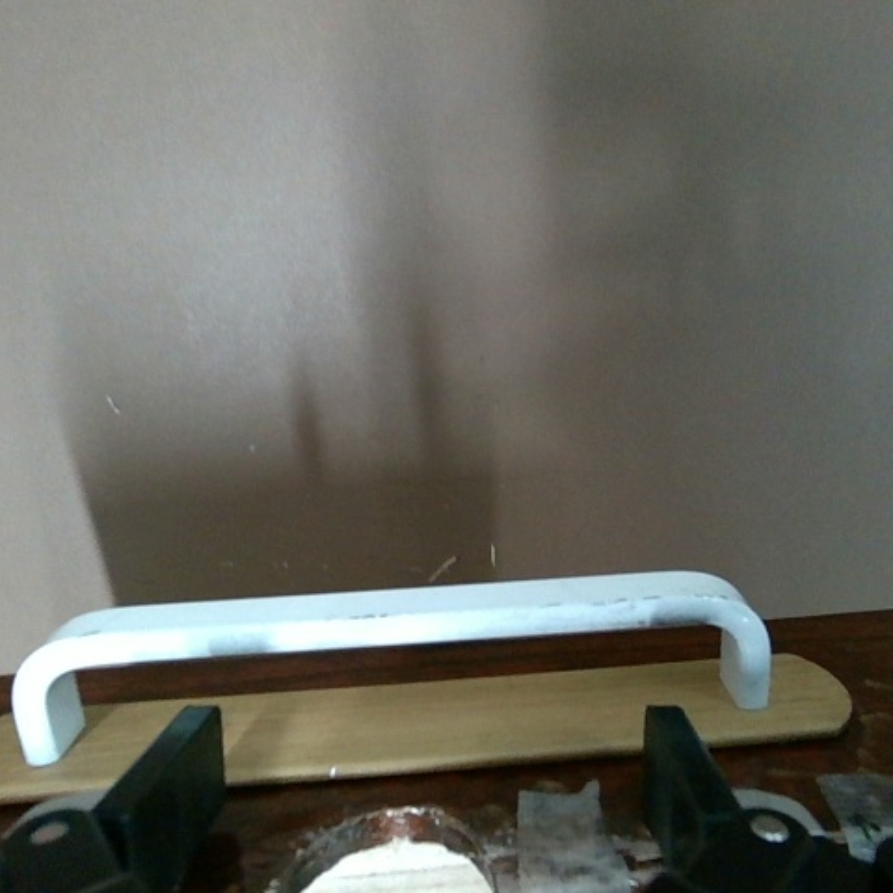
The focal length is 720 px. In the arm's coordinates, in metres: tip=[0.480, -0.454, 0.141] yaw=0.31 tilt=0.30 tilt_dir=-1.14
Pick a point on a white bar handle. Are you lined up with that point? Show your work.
White bar handle: at (473, 613)
Going straight down, the gripper lands at: (436, 727)
Gap right in the picture ≈ 0.009 m
Gap up in the picture ≈ 0.029 m
Picture right, in the arm's axes = (cos(yaw), sin(yaw)) = (cos(0.31), sin(0.31)) = (0.952, 0.305)
Picture up, in the arm's axes = (-sin(yaw), cos(yaw)) = (-0.305, 0.952)
Move = gap right × picture right + gap up × picture up = 0.009 × (0.952, 0.305) + 0.029 × (-0.305, 0.952) = (0.000, 0.030) m
Target = tip + move = (0.480, -0.454) + (0.000, 0.030) = (0.480, -0.424) m
Distance to move = √(0.000² + 0.030²) = 0.030 m
Lined up (within 0.02 m)? 0.030 ≥ 0.02, so no
